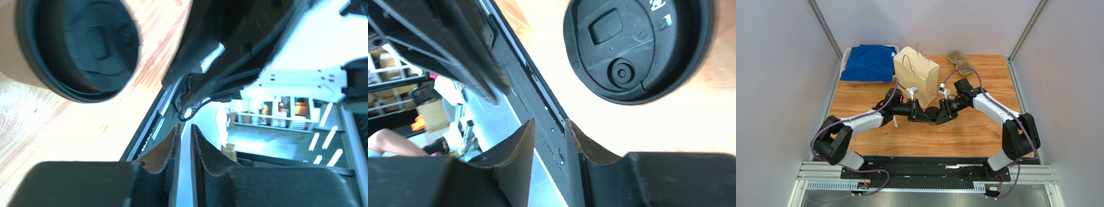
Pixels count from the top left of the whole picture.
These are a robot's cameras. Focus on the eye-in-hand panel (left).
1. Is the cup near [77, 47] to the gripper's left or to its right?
I'd say left.
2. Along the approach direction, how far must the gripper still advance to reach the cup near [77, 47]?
Something like 1.3 centimeters.
